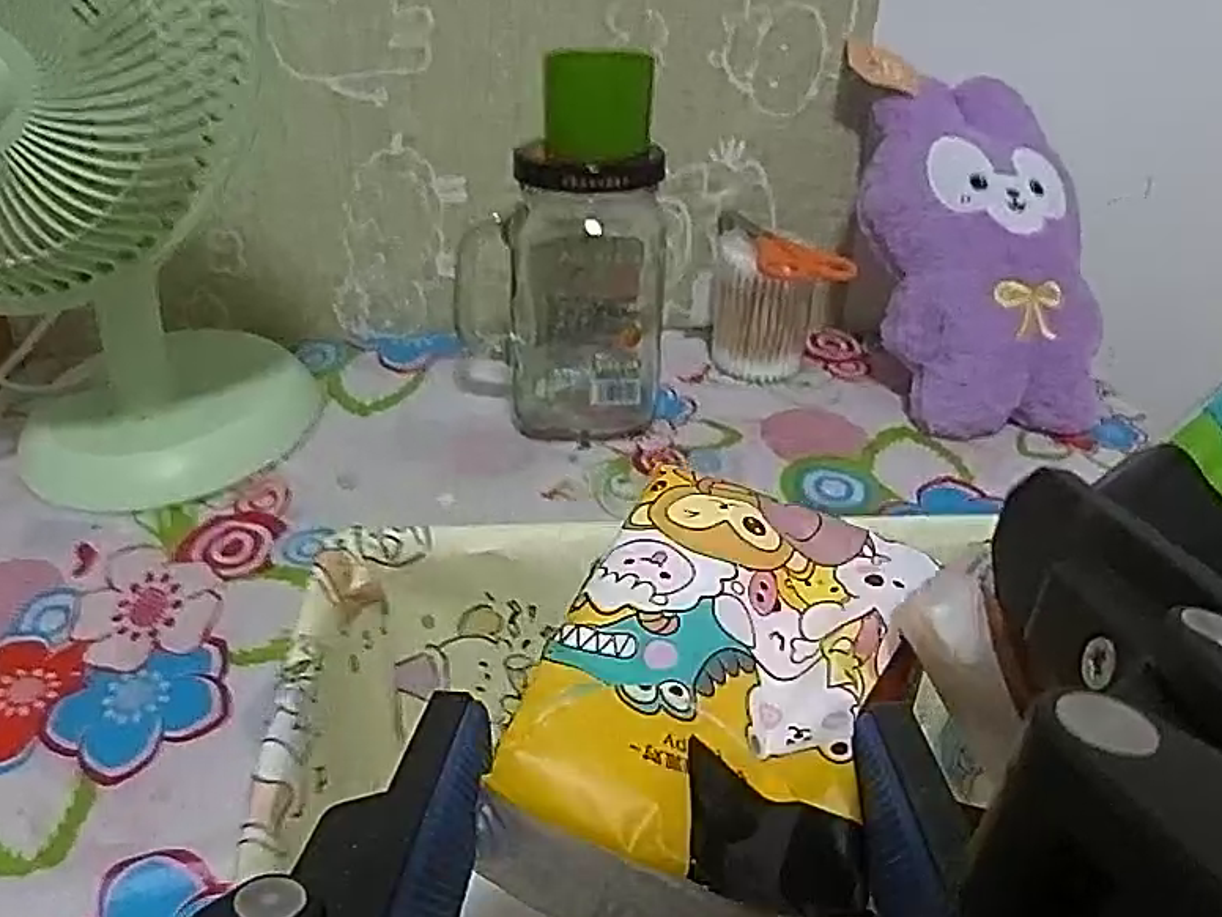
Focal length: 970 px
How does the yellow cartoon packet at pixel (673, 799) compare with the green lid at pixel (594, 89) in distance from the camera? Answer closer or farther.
closer

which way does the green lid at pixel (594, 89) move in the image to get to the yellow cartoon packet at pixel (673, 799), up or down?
down

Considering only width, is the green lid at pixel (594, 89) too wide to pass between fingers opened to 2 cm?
yes

